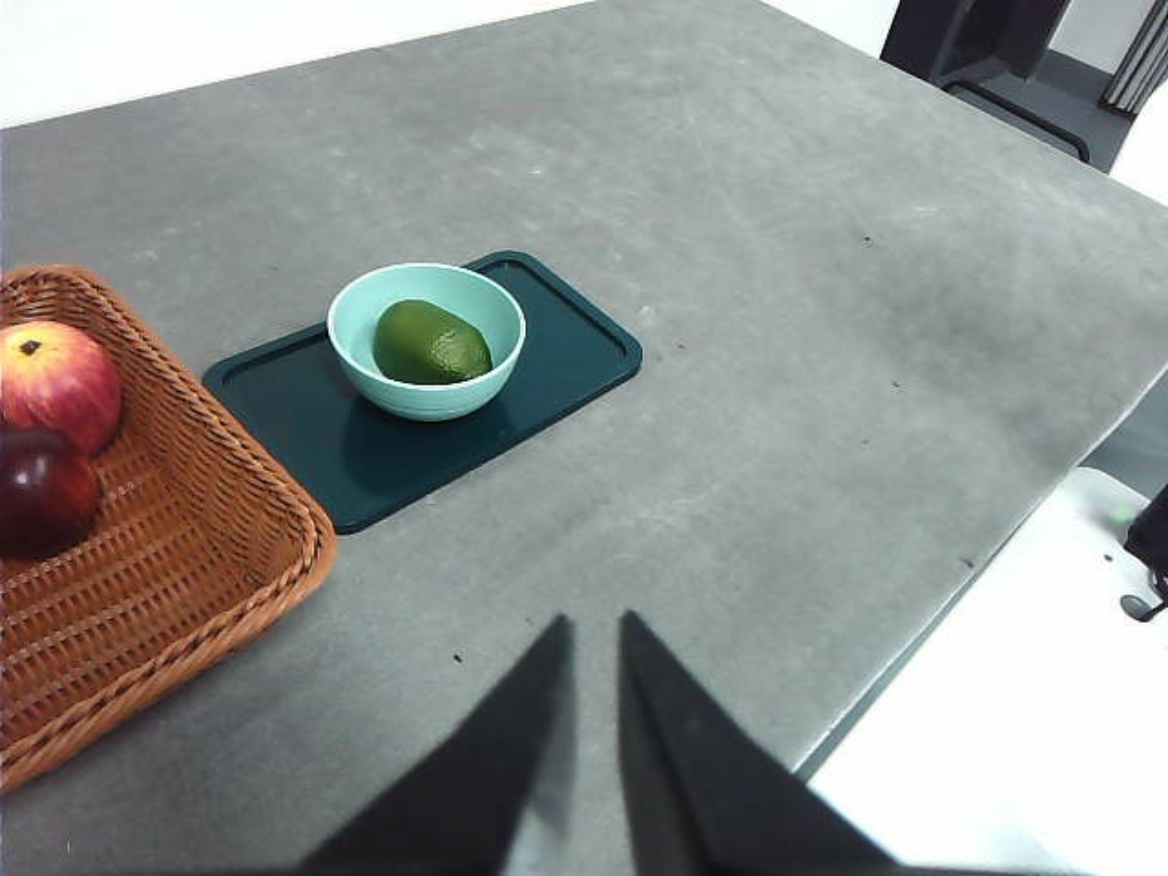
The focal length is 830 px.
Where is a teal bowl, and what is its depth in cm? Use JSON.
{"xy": [460, 291], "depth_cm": 56.0}
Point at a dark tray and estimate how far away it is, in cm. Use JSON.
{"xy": [367, 460], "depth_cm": 50.8}
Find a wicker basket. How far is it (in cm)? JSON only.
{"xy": [208, 542], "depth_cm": 44.7}
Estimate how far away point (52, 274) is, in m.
0.490
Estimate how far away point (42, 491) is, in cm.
39.6
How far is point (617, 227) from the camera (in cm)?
72.6
